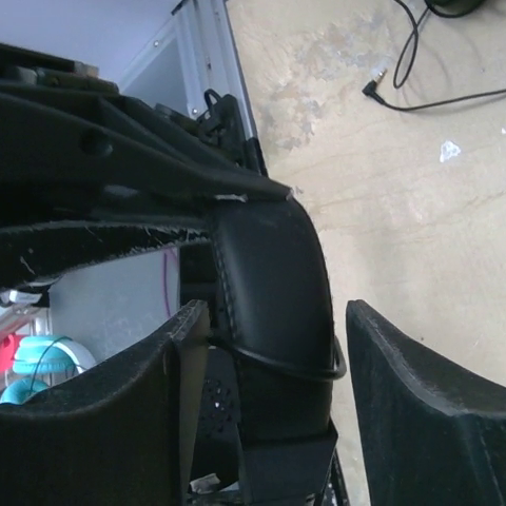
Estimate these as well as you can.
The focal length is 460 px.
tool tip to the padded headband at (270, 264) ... 15 mm
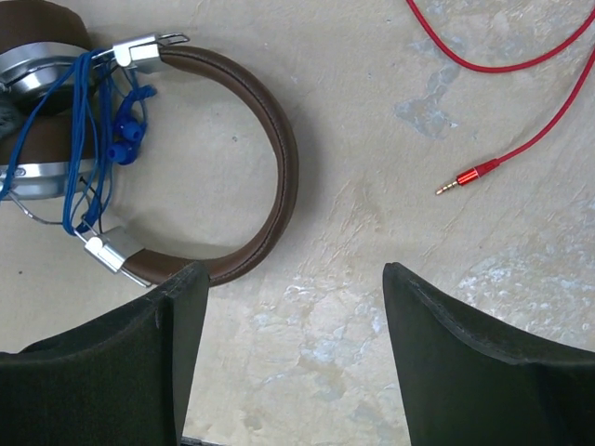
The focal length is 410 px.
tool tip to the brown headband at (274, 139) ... 103 mm
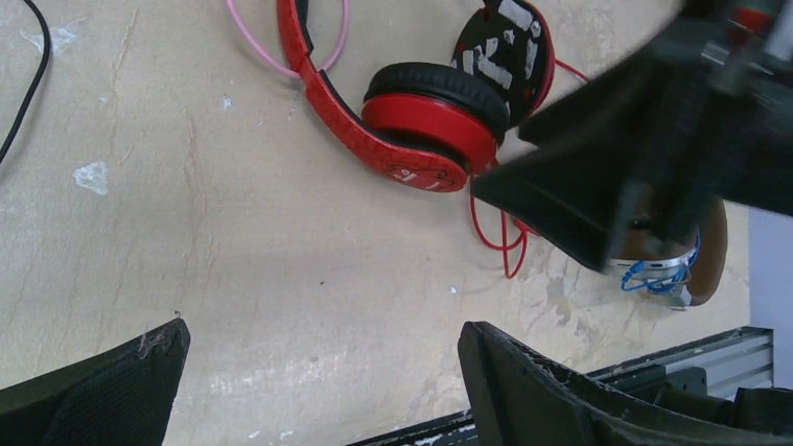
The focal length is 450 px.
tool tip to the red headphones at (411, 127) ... 146 mm
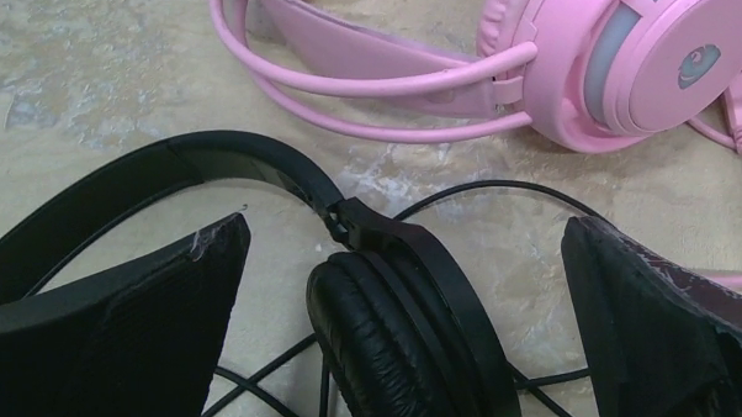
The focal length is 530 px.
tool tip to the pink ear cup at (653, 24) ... 87 mm
